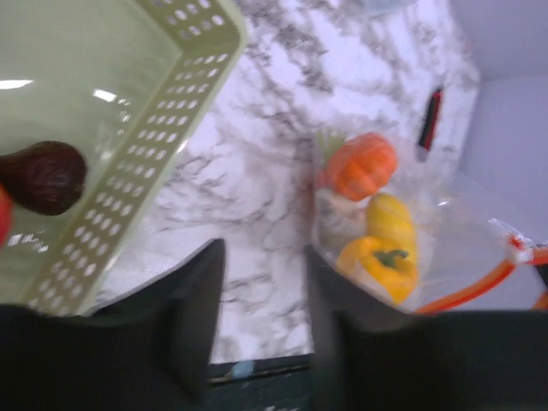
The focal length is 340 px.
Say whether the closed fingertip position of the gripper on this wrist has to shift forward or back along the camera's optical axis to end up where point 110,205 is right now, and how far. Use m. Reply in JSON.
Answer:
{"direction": "forward", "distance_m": 0.091}

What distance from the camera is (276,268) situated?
1.461 ft

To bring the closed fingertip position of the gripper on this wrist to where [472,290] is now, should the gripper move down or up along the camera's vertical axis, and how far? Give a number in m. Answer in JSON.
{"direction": "down", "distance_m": 0.046}

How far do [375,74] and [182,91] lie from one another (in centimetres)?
37.4

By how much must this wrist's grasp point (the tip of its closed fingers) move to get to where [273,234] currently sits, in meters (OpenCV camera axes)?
(0.003, 0.013, 0.281)

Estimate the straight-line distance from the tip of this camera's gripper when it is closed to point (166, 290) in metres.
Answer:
0.065

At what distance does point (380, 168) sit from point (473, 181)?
0.644 metres

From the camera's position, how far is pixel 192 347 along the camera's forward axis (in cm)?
9.1

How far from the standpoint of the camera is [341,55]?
1.512ft

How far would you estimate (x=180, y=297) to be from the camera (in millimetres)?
84

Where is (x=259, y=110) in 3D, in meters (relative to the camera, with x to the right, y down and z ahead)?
(-0.019, -0.112, 0.378)

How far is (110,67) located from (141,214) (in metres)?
0.130

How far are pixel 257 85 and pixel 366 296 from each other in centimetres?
32.7

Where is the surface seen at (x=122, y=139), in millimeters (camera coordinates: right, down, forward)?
(-127, -58, 275)

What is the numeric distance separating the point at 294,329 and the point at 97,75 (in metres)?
0.404

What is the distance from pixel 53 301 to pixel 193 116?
157 millimetres

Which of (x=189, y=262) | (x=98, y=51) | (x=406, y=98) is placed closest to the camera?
(x=189, y=262)

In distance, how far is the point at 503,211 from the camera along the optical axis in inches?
31.48

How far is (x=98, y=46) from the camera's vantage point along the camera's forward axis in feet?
0.830

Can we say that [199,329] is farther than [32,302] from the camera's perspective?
No

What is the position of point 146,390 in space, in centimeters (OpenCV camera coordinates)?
(-2.6, 3.6, 6.6)

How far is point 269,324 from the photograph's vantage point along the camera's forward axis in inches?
17.90

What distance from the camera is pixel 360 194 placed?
1.229 ft

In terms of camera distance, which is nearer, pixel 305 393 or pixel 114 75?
pixel 114 75

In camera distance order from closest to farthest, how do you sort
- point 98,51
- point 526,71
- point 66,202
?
point 66,202, point 98,51, point 526,71

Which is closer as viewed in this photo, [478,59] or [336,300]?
[336,300]

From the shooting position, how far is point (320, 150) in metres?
0.428
